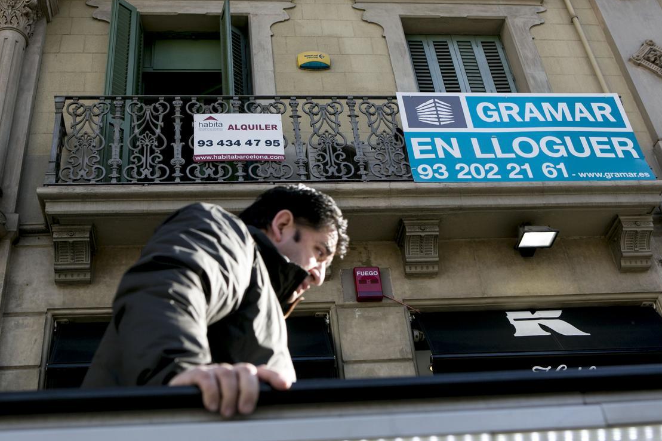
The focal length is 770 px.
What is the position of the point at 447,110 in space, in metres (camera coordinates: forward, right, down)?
(8.17, 1.24, -1.17)

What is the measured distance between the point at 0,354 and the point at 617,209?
5.95 meters

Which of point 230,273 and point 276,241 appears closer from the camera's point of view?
point 230,273

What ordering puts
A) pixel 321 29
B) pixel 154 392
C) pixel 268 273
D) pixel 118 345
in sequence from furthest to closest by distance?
pixel 321 29 > pixel 268 273 > pixel 118 345 > pixel 154 392

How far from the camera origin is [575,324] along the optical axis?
7418 millimetres

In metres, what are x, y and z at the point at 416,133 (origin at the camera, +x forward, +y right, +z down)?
(7.92, 0.88, -0.89)

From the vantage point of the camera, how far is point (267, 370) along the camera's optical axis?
1.60 m

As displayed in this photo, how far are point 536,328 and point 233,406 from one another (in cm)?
630

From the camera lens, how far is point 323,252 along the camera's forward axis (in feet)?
8.89

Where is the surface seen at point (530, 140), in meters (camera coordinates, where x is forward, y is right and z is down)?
(8.03, 2.08, -0.83)

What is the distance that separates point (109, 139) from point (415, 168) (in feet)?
10.6

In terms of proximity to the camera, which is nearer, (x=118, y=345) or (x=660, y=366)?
(x=660, y=366)

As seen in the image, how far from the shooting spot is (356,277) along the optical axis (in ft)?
24.3

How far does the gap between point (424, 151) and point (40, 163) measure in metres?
3.97

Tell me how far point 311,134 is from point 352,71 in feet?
4.65

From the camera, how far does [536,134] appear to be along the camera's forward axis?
8091 mm

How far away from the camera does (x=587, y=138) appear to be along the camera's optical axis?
8.10 meters

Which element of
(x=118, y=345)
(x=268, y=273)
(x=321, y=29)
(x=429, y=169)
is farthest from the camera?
(x=321, y=29)

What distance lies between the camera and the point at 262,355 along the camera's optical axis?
2.21 m

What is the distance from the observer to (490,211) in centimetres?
756

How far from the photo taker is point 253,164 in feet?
25.4

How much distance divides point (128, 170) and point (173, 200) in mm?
882

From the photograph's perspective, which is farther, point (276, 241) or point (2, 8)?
point (2, 8)
